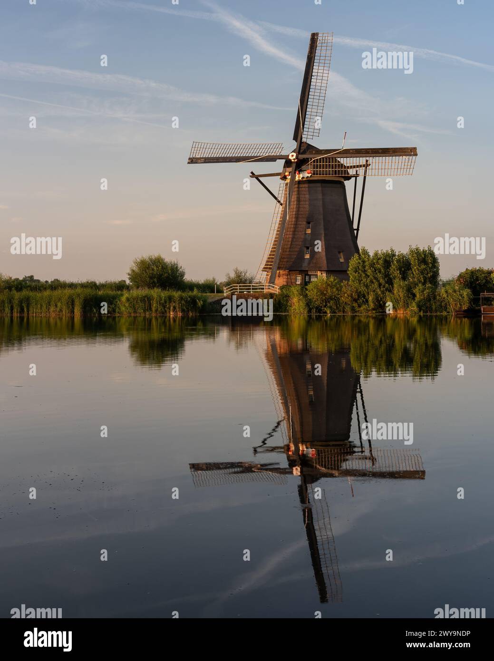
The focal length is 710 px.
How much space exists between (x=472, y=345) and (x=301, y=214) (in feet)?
81.9

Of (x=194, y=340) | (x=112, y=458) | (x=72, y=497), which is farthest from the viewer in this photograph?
(x=194, y=340)

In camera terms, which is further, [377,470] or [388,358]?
[388,358]

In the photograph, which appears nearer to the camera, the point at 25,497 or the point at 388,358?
the point at 25,497

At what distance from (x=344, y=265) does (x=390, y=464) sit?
4134 cm

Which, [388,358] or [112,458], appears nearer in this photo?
[112,458]

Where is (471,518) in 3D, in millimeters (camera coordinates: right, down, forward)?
(1890, 1580, 5938)

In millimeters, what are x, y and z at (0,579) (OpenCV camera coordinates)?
(-1672, 1693, 4797)

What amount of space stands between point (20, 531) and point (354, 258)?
141 ft

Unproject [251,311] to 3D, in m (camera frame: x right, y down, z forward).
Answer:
(0.29, -1.28, 48.25)

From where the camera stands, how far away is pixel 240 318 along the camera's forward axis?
46375 millimetres

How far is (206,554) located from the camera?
520 cm

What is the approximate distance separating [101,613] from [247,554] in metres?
1.19

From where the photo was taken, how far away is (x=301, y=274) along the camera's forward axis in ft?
158

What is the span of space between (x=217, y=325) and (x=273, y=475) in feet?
111

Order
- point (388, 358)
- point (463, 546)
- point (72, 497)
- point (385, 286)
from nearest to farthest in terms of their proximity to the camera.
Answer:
point (463, 546), point (72, 497), point (388, 358), point (385, 286)

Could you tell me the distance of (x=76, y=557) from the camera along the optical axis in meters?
5.18

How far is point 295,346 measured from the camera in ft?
76.1

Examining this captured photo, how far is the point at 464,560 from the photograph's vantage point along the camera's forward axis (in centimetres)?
504

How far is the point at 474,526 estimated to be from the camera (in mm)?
5742

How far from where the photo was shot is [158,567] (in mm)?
4973

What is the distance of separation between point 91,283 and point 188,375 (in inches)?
1744

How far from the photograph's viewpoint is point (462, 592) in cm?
455
